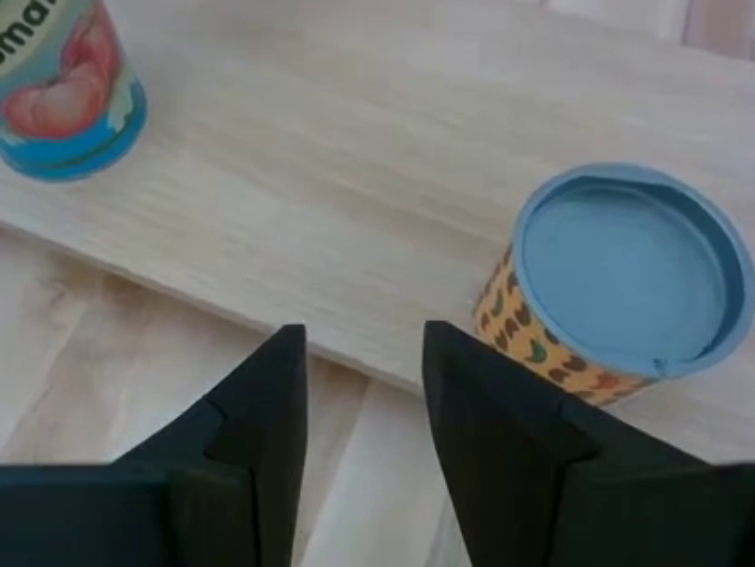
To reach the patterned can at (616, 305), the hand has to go right.
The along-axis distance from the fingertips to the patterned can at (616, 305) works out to 0.051 m.
